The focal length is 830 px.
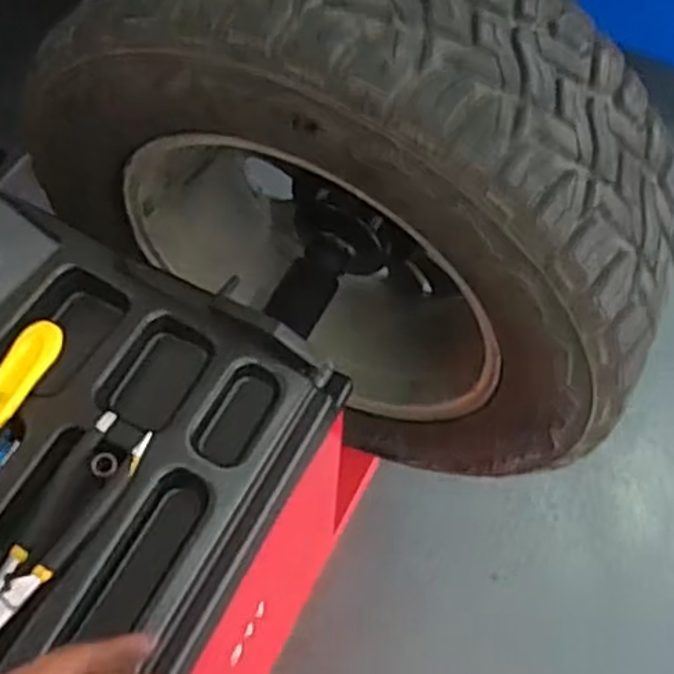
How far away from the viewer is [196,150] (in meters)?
1.06

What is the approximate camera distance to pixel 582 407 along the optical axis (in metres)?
0.83

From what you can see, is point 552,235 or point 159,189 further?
point 159,189

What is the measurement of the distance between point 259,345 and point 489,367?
0.27m

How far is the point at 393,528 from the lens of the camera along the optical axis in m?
1.40

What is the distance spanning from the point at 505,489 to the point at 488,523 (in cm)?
6.6

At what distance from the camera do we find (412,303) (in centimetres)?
115.4

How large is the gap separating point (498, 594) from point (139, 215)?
87.2 centimetres

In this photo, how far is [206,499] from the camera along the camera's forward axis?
2.362ft

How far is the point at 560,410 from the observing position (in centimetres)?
85.0

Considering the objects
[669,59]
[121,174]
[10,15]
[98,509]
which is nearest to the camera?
[98,509]

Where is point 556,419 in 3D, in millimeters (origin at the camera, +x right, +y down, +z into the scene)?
(231, 87, 869)

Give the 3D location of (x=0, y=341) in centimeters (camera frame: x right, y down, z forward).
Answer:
(-29.6, 0.3, 74.3)

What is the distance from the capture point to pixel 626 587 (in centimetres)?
147.8

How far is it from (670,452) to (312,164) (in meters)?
1.10

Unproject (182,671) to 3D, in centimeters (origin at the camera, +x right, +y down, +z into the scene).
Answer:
(-12.6, 27.3, 69.3)

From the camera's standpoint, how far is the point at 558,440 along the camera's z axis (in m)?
0.90

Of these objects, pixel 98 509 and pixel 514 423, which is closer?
pixel 98 509

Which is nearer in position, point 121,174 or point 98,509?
point 98,509

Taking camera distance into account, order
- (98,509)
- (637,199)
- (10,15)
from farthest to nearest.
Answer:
(10,15)
(637,199)
(98,509)

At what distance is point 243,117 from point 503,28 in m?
0.23

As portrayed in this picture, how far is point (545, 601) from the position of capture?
4.692 feet

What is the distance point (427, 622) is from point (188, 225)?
755 millimetres
